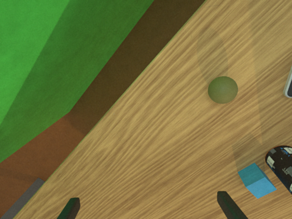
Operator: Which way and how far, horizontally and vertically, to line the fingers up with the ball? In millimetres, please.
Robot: Pointing the fingers straight at the ball calls for a shift of 111 millimetres right and 73 millimetres up.
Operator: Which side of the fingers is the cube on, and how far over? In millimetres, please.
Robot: Laterally, the cube lies away from the gripper tips by 199 millimetres right.
